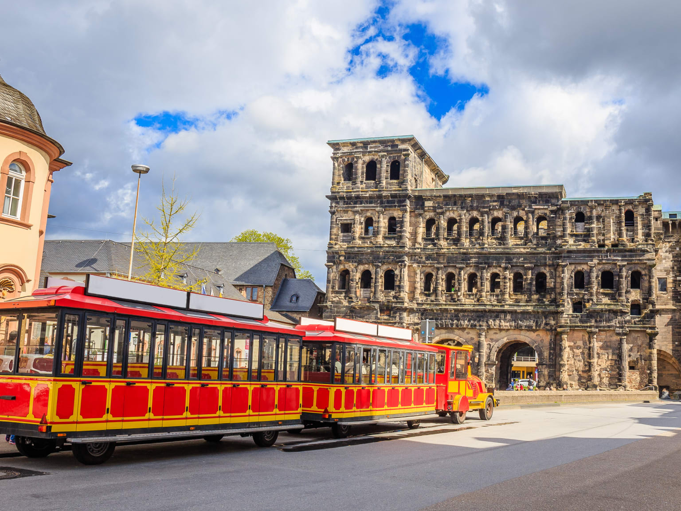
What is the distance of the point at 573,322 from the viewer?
47.3 meters

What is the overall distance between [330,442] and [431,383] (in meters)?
5.88

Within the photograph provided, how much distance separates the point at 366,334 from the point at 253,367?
4.93 metres

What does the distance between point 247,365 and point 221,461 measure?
2.53 metres

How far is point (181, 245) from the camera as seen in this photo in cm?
5884

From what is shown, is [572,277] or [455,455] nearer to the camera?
[455,455]

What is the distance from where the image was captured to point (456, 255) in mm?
50264

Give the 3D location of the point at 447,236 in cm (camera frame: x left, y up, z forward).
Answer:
(-805, 142, 5095)

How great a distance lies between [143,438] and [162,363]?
1.39m

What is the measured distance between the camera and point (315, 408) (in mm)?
16357

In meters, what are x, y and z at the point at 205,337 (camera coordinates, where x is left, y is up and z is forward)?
(2.61, -1.59, 13.05)

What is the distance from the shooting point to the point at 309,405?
1640 cm

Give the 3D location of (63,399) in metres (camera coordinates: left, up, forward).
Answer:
(4.26, -2.22, 10.41)

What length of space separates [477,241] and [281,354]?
3729cm

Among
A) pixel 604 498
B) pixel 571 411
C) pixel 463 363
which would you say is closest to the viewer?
pixel 604 498

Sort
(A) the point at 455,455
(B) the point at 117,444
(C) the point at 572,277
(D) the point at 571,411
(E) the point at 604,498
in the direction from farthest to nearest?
(C) the point at 572,277
(D) the point at 571,411
(A) the point at 455,455
(B) the point at 117,444
(E) the point at 604,498

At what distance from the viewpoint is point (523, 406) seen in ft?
108

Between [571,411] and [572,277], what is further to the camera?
[572,277]

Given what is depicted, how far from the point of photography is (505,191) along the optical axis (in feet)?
164

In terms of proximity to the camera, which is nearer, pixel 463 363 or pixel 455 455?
pixel 455 455

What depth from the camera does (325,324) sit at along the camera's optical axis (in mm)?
18108

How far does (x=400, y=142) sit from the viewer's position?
5059 cm

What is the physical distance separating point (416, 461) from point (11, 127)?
15853mm
